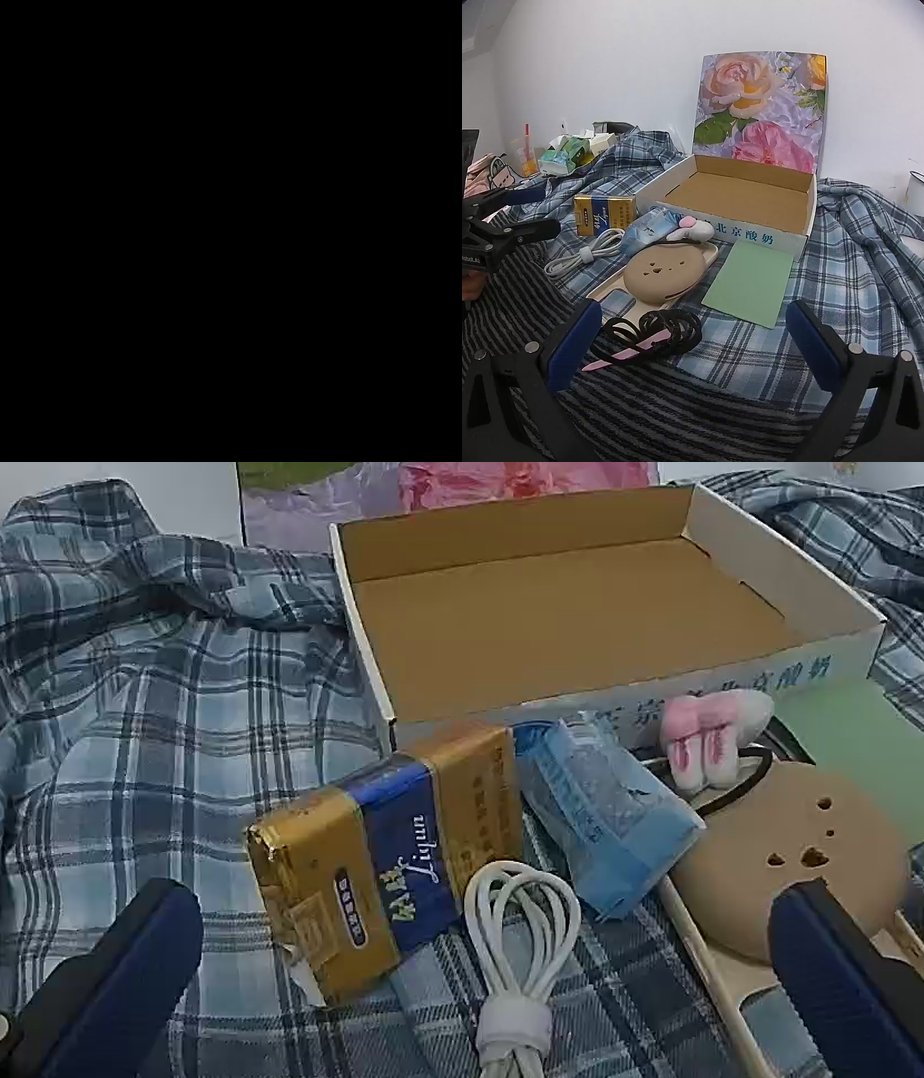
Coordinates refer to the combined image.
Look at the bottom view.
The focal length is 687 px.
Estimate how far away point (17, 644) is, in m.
0.307
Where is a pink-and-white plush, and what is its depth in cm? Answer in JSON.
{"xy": [709, 732], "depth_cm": 23.5}
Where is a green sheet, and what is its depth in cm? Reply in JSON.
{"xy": [875, 766], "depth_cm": 25.2}
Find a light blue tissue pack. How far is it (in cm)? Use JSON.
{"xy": [604, 814], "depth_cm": 20.7}
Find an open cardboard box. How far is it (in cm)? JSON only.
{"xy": [598, 615], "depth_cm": 36.3}
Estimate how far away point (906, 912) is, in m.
0.194
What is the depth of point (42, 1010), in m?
0.064
